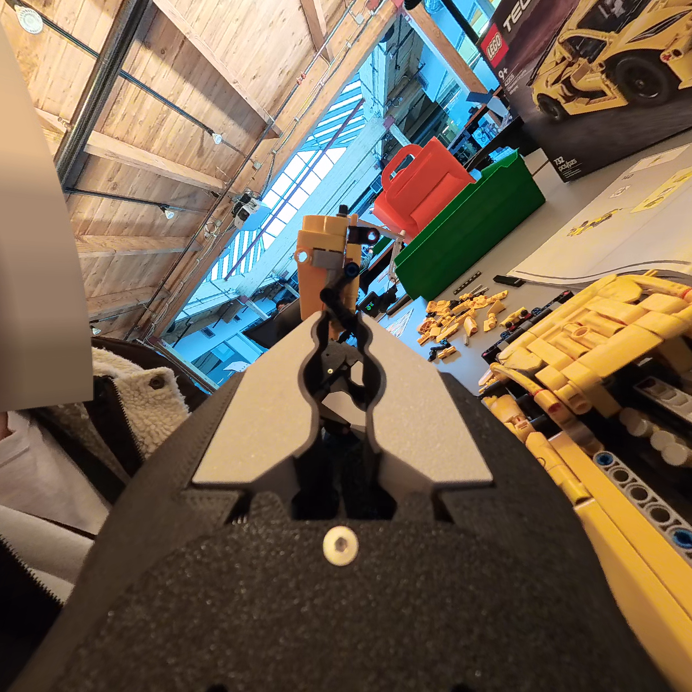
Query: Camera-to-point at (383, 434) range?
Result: roughly 0.074 m
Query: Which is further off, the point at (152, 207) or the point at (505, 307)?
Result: the point at (152, 207)
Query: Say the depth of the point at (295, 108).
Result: roughly 4.462 m
